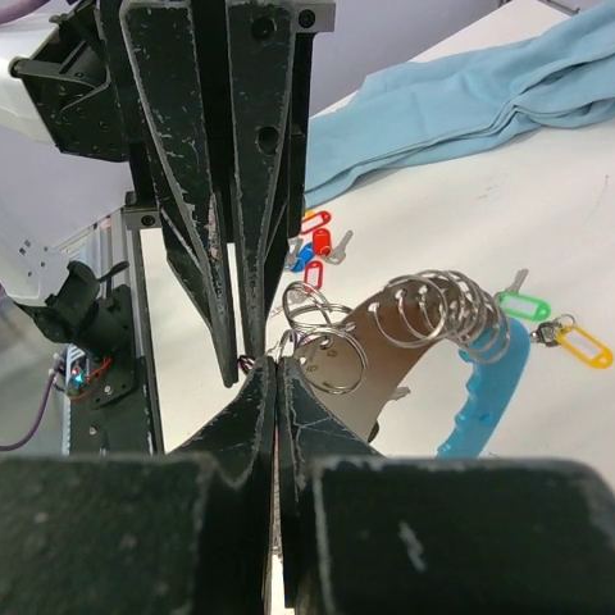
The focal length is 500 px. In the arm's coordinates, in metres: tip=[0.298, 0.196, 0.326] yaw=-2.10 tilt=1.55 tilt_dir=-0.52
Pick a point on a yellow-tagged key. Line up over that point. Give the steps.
Yellow-tagged key: at (573, 338)
Where the gripper would land: (442, 562)
Gap right in the picture: about 0.145 m
Gap up in the picture: about 0.166 m
Picture right, in the arm's axes = (cos(yaw), sin(yaw)) = (cos(-2.10), sin(-2.10)) = (-0.505, -0.863)
Picture up, in the arm's axes = (-sin(yaw), cos(yaw)) = (0.863, -0.505)
Move = gap right * picture right + gap up * picture up = 0.145 * (-0.505, -0.863) + 0.166 * (0.863, -0.505) = (0.070, -0.209) m
New position = tip + move = (0.298, 0.196) + (0.070, -0.209) = (0.368, -0.013) m
Distance to move = sqrt(0.070^2 + (-0.209)^2) = 0.220 m
Lined up already (within 0.02 m)? 0.220 >= 0.02, so no
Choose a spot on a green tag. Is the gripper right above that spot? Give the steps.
Green tag: at (522, 306)
Where the gripper would land: (442, 562)
Gap right in the picture: about 0.115 m
Gap up in the picture: about 0.211 m
Picture right, in the arm's axes = (cos(yaw), sin(yaw)) = (cos(-2.10), sin(-2.10)) = (-0.505, -0.863)
Picture up, in the arm's axes = (-sin(yaw), cos(yaw)) = (0.863, -0.505)
Move = gap right * picture right + gap up * picture up = 0.115 * (-0.505, -0.863) + 0.211 * (0.863, -0.505) = (0.124, -0.206) m
New position = tip + move = (0.298, 0.196) + (0.124, -0.206) = (0.422, -0.010) m
Distance to move = sqrt(0.124^2 + (-0.206)^2) = 0.240 m
Lined up (within 0.02 m)? 0.240 >= 0.02, so no
